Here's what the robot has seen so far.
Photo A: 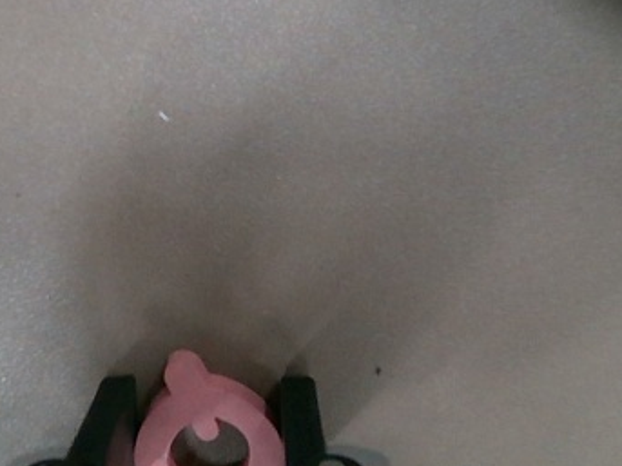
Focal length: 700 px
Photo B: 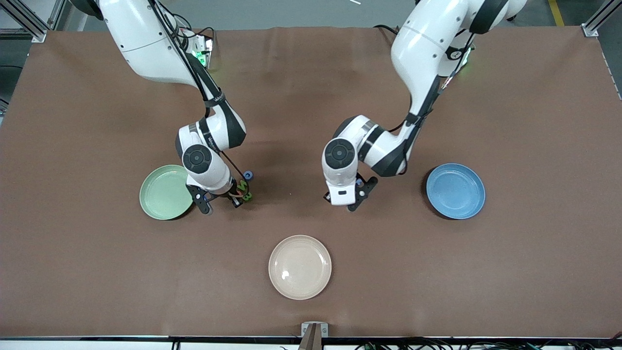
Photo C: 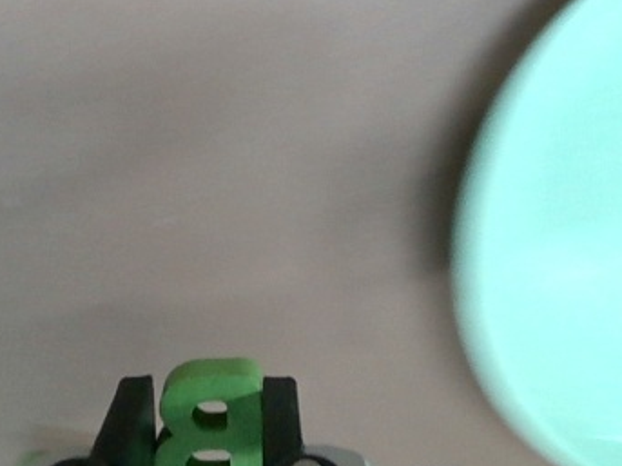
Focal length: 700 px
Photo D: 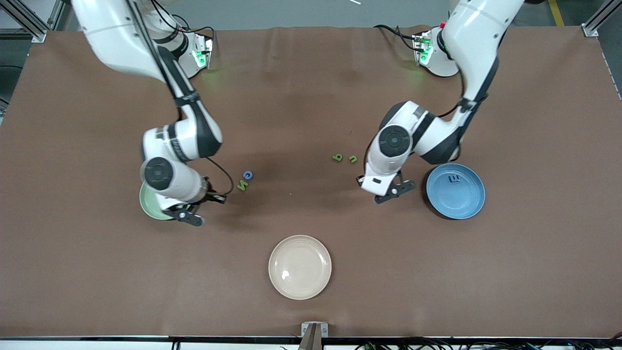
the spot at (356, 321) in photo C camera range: 0.245 m
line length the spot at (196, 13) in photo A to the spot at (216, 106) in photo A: 0.020 m
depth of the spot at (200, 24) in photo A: 0.142 m
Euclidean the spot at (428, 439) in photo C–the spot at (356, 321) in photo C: 0.055 m
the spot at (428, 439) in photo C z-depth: 0.265 m
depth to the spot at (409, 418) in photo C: 0.261 m
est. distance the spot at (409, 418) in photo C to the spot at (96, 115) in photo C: 0.151 m
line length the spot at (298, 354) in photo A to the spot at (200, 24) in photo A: 0.076 m
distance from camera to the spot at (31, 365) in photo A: 0.156 m
